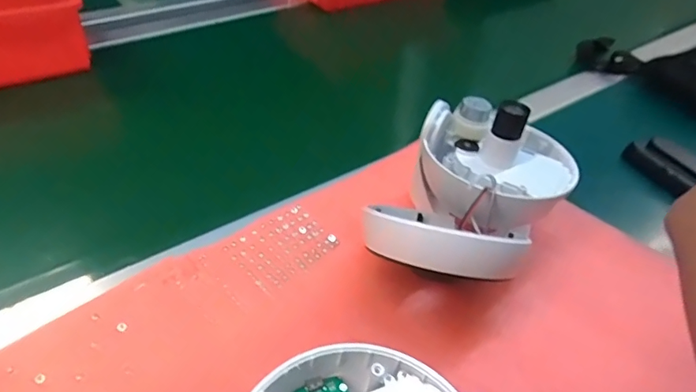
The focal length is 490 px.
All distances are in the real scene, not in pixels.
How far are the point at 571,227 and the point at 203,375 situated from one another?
0.312 metres

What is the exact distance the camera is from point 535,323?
0.356 metres

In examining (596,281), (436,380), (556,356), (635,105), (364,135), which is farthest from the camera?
(364,135)

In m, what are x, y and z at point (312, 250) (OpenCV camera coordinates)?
(-0.029, 0.044, 0.398)

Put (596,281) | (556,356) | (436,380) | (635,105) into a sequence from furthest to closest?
1. (635,105)
2. (596,281)
3. (556,356)
4. (436,380)

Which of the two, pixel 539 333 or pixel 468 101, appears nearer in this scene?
pixel 539 333

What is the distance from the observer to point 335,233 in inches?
16.21

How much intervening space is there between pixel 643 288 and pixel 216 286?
0.327 metres

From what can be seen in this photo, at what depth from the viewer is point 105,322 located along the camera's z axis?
0.330 m

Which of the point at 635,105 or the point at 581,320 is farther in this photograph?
the point at 635,105

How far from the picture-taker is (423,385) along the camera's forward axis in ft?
0.805

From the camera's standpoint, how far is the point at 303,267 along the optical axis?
1.266 ft

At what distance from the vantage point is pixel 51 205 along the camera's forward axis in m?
0.980

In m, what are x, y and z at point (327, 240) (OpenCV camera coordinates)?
(-0.017, 0.037, 0.405)

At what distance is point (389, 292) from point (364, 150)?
0.946 metres

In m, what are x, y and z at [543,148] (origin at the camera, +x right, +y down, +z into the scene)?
(0.160, -0.039, 0.399)

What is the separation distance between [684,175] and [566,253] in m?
0.191

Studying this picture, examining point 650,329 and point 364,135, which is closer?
point 650,329

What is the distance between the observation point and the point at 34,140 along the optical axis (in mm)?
908

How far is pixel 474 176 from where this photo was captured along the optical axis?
368 mm

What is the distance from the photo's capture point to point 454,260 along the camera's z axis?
29.5 centimetres

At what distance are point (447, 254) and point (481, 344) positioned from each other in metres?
0.091

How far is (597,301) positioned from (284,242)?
24.7cm
